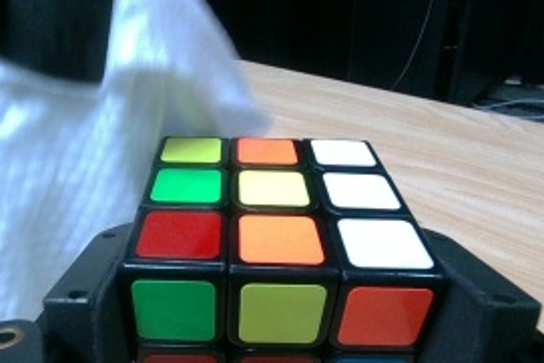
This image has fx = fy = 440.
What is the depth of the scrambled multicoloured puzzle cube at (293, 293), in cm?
7.0
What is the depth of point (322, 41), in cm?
144.5
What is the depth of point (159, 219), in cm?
7.6
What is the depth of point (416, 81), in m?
1.380
